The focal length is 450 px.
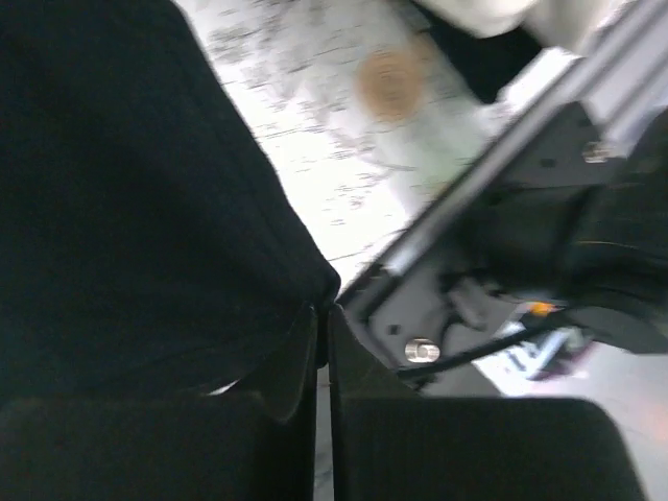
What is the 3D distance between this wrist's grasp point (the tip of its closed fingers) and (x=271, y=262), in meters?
0.068

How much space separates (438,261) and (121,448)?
23.4cm

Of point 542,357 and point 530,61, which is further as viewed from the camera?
point 542,357

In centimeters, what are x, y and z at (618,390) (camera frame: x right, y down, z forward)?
(20.8, 10.3, 32.5)

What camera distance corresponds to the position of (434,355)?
256 mm

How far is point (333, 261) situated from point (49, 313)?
13.3 cm

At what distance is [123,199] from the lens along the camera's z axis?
0.196 metres

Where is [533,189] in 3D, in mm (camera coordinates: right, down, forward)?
(112, -34, 251)

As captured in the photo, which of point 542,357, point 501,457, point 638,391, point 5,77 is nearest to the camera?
point 501,457

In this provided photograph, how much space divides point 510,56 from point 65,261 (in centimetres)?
25.2

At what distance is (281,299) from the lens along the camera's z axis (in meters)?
0.213

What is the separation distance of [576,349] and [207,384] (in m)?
0.246

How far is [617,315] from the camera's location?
15.2 cm

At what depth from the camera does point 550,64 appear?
283 millimetres

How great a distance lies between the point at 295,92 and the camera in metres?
0.226

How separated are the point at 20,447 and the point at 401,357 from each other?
22.9 cm

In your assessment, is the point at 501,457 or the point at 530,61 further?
the point at 530,61

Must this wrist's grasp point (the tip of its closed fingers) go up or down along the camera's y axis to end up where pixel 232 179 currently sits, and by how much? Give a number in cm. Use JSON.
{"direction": "up", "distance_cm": 5.3}

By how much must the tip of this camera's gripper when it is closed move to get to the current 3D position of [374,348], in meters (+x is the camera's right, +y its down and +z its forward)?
(0.025, 0.033, 0.096)

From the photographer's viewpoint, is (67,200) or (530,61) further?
(530,61)

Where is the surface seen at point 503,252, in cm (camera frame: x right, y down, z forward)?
(8.8, 0.1, 23.4)

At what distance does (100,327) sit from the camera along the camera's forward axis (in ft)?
0.649

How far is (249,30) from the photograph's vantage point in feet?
0.710

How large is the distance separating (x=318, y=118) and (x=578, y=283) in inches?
5.63

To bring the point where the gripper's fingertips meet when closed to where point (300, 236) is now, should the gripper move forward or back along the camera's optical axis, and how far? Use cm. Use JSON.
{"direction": "forward", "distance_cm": 6.8}

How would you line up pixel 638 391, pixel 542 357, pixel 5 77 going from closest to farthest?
pixel 5 77
pixel 542 357
pixel 638 391

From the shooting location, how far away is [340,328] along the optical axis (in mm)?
118
